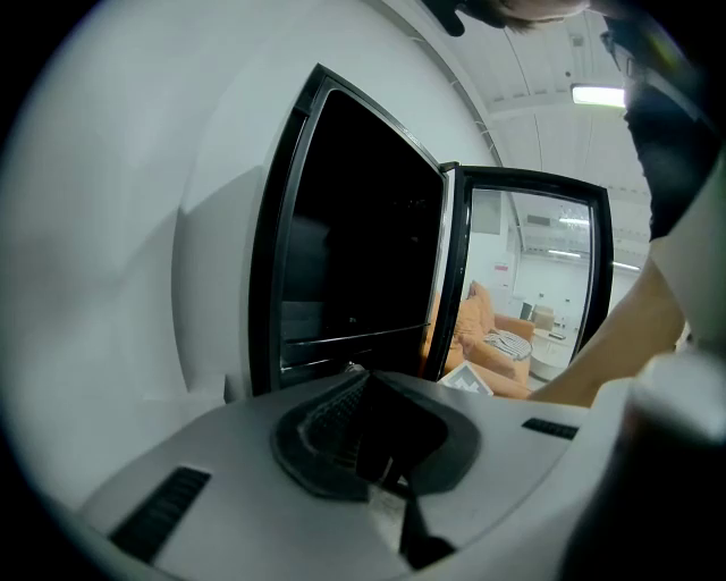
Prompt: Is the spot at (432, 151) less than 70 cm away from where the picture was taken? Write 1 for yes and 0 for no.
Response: 0

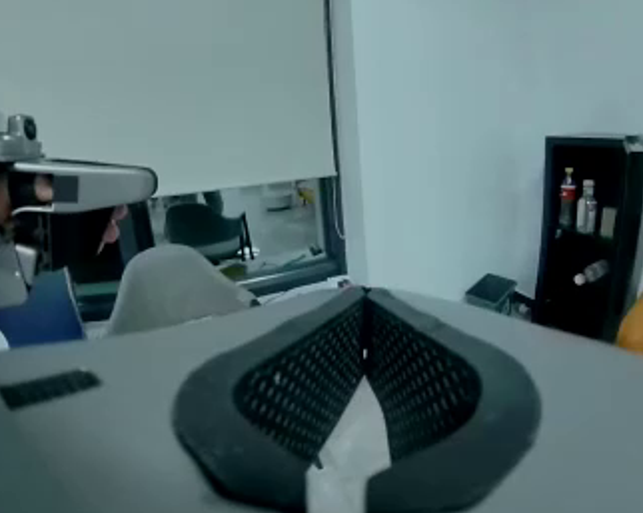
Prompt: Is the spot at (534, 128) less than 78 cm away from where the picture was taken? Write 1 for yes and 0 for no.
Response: 0

